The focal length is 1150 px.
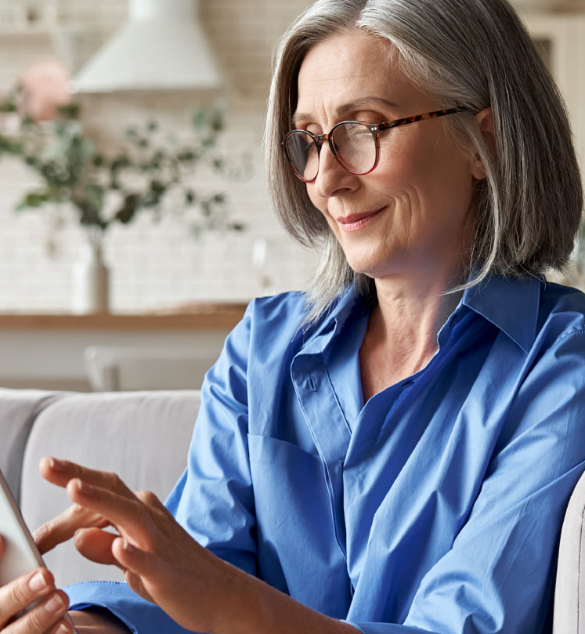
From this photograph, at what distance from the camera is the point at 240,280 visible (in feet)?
20.0

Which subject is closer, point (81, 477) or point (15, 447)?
point (81, 477)

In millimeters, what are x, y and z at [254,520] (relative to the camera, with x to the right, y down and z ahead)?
(-45, 237, 1345)

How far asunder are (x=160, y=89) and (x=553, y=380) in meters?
5.08

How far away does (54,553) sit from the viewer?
1678 millimetres

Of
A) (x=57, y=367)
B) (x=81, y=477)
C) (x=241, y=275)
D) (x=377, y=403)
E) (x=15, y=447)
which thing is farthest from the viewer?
(x=241, y=275)

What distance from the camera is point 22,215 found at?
6117mm

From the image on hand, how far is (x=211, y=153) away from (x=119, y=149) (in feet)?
1.63

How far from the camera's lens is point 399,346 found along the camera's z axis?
1.39 metres

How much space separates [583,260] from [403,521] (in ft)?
9.91

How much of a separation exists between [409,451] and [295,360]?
0.18m

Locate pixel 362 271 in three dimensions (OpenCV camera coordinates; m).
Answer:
(0.08, -0.05, 1.34)

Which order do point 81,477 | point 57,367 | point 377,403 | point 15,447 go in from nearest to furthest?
point 81,477
point 377,403
point 15,447
point 57,367

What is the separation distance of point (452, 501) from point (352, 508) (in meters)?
0.12

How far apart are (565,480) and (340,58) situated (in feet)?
1.76

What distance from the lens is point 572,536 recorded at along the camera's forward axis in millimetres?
1066

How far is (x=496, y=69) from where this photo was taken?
4.27ft

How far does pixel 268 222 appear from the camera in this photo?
606 cm

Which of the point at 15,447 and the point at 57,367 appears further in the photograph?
the point at 57,367

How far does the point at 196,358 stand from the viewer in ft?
9.28

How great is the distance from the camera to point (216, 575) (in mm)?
963

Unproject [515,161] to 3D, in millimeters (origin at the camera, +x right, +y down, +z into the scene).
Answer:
(255, -178, 1322)
